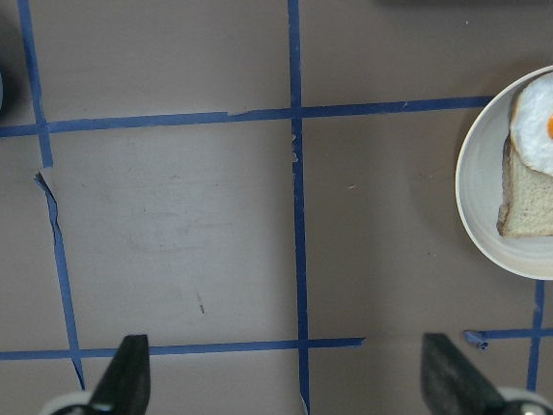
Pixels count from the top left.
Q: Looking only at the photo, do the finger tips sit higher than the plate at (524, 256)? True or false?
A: false
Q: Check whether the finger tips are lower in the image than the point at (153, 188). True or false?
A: true
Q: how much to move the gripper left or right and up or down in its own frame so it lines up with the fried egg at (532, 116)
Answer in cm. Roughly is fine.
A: right 23 cm, up 9 cm
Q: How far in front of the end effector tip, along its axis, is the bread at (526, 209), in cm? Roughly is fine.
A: roughly 26 cm
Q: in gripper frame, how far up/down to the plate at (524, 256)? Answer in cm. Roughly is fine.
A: down 4 cm
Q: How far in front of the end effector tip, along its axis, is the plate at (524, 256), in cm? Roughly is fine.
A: roughly 27 cm
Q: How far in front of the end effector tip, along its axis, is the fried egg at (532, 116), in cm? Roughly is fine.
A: roughly 24 cm
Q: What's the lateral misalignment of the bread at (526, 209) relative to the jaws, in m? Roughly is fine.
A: right 0.24 m
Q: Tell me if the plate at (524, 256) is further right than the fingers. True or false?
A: true
